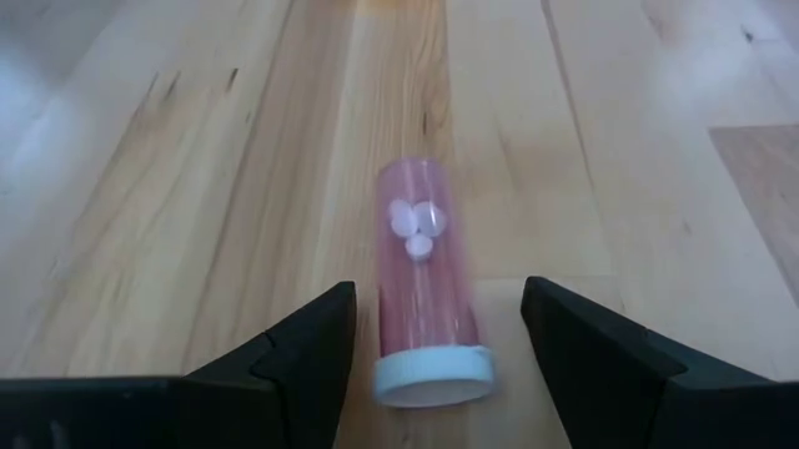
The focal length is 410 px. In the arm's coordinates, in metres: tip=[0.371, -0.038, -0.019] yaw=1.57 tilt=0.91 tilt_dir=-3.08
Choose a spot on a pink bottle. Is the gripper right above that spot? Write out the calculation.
Pink bottle: pixel (425, 281)
Where the gripper would land: (440, 298)
Error right in the image ≈ -0.004 m
Error up in the image ≈ -0.004 m
Image right, in the arm's axes = (cos(yaw), sin(yaw)) = (cos(1.57), sin(1.57)) = (0.001, 1.000)
Image up, in the arm's axes = (-sin(yaw), cos(yaw)) = (-1.000, 0.001)
Move = error right × image right + error up × image up = -0.004 × (0.001, 1.000) + (-0.004) × (-1.000, 0.001) = (0.004, -0.004) m
Goal = tip + move = (0.371, -0.038) + (0.004, -0.004) = (0.375, -0.042) m
Length of the move = √(0.004² + (-0.004)²) = 0.006 m
Lined up (within 0.02 m)? 0.006 < 0.02, so yes
